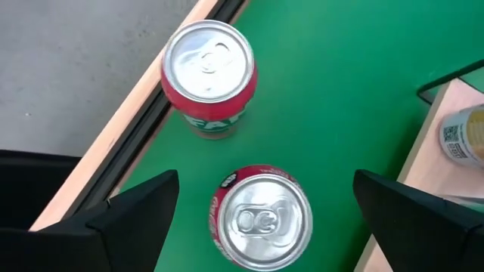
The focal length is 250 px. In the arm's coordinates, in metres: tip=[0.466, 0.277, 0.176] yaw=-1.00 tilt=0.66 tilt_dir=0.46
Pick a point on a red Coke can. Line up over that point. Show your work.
Red Coke can: pixel (260, 219)
Going straight down, the gripper lands at: (257, 188)
Offset right in the image ≈ 0.001 m
Offset up in the image ≈ -0.017 m
Image right, in the arm's axes = (cos(yaw), sin(yaw)) = (cos(-1.00), sin(-1.00)) = (0.540, -0.841)
Image up, in the arm's axes = (-sin(yaw), cos(yaw)) = (0.841, 0.540)
Move = offset right × image right + offset up × image up = 0.001 × (0.540, -0.841) + (-0.017) × (0.841, 0.540) = (-0.014, -0.010) m
Target = tip + move = (0.466, 0.277) + (-0.014, -0.010) = (0.452, 0.267) m
Length of the move = √((-0.014)² + (-0.010)²) = 0.017 m
Lined up before the move (within 0.02 m)? 0.017 < 0.02, so yes
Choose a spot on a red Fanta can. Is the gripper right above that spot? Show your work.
Red Fanta can: pixel (208, 79)
Going straight down, the gripper lands at: (257, 188)
Offset right in the image ≈ -0.030 m
Offset up in the image ≈ 0.062 m
Image right, in the arm's axes = (cos(yaw), sin(yaw)) = (cos(-1.00), sin(-1.00)) = (0.540, -0.841)
Image up, in the arm's axes = (-sin(yaw), cos(yaw)) = (0.841, 0.540)
Move = offset right × image right + offset up × image up = -0.030 × (0.540, -0.841) + 0.062 × (0.841, 0.540) = (0.036, 0.059) m
Target = tip + move = (0.466, 0.277) + (0.036, 0.059) = (0.502, 0.336) m
Length of the move = √(0.036² + 0.059²) = 0.069 m
Lined up (within 0.02 m)? 0.069 ≥ 0.02, so no
